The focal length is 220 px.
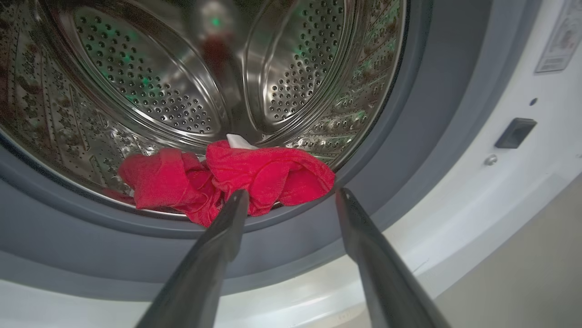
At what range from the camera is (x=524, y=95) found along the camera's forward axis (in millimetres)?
143

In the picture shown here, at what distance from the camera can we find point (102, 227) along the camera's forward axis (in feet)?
0.649

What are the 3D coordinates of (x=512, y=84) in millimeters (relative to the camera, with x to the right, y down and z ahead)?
(149, -61, 143)

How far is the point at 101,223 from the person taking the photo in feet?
0.645

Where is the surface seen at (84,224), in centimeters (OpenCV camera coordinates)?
(-18.7, 4.5, 19.0)

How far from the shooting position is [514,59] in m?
0.134

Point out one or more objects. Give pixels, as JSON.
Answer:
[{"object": "drum", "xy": [150, 90]}]

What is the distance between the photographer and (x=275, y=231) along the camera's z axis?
0.783 feet

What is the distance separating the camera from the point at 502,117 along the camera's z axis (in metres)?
0.154

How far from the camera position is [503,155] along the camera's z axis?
17.4 cm

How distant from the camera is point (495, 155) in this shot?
0.175 metres
